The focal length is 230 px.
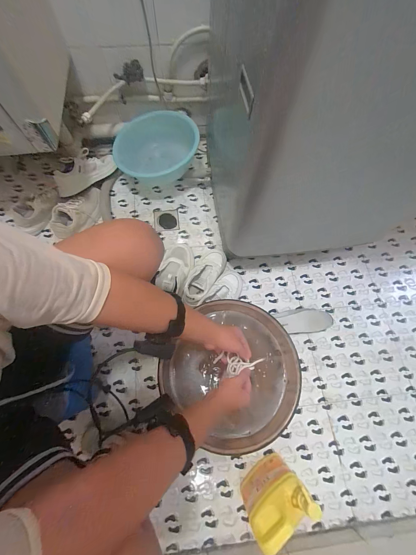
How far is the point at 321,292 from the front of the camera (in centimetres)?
87.6

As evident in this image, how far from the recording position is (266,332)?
1.970 feet

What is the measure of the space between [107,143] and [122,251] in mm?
921

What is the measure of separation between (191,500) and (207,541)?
100 mm

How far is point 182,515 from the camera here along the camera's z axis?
25.11 inches

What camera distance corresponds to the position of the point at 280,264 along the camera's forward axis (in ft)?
2.987

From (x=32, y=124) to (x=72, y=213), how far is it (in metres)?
0.328

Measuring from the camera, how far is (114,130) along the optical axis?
3.192 ft

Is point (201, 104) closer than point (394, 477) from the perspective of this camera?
No

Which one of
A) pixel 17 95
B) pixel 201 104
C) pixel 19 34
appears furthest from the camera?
pixel 201 104

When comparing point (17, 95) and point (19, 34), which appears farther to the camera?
point (19, 34)

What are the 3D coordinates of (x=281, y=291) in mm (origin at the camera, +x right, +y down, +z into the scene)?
(278, 52, 874)

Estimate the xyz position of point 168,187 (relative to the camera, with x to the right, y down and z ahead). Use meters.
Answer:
(-0.176, -0.401, 1.017)

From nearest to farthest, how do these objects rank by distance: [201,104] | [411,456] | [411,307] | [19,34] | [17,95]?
[17,95]
[19,34]
[411,456]
[411,307]
[201,104]

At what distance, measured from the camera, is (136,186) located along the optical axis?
1.013 meters

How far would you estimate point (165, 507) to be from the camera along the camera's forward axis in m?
0.644

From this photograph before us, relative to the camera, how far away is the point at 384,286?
887mm

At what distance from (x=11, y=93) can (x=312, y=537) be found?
4.312 feet

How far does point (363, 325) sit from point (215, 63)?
1080 mm

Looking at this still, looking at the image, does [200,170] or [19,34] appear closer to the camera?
[19,34]

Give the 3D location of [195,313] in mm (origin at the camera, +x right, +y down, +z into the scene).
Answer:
(-25, 74, 468)

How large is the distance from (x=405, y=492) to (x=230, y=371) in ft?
2.136

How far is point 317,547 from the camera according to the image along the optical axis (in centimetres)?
58.8
